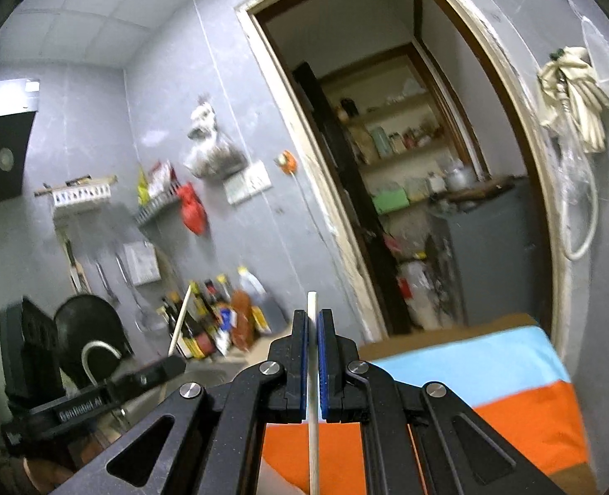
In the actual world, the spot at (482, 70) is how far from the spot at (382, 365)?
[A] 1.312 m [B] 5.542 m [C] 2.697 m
[A]
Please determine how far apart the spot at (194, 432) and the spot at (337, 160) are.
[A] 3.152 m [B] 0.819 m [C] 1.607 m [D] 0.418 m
[C]
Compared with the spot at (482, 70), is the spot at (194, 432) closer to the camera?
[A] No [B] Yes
[B]
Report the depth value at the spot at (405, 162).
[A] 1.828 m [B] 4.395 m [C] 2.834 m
[A]
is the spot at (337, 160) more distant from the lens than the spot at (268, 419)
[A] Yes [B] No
[A]
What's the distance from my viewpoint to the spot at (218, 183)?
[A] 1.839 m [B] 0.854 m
[B]
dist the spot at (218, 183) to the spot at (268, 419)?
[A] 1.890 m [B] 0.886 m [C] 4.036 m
[B]
